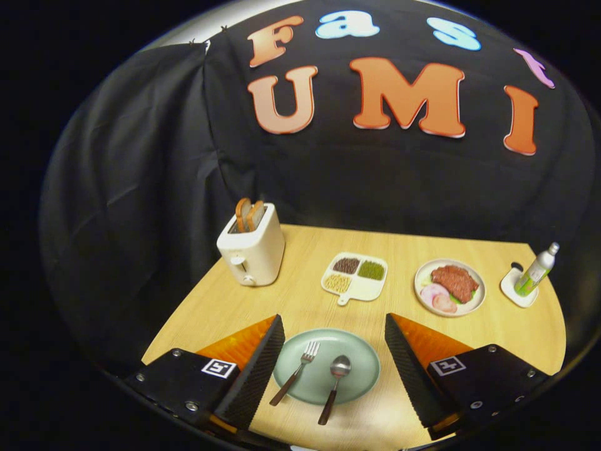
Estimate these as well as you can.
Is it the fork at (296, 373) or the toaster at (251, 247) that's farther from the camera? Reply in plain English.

Of the fork at (296, 373) and the toaster at (251, 247), the one farther from the camera is the toaster.

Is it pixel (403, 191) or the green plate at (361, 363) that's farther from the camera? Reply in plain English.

Of pixel (403, 191) and the green plate at (361, 363), the one farther from the camera is pixel (403, 191).

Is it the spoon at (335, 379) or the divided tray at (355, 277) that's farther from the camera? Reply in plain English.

Of the spoon at (335, 379) and the divided tray at (355, 277), the one farther from the camera is the divided tray.

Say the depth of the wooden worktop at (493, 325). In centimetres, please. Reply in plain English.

Looking through the camera, the wooden worktop at (493, 325) is about 26.0 centimetres away.

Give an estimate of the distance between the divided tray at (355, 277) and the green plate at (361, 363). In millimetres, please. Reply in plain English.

The actual distance between the divided tray at (355, 277) and the green plate at (361, 363) is close to 273 millimetres.

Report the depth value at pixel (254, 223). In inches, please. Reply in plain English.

The camera is separated from pixel (254, 223) by 21.2 inches.

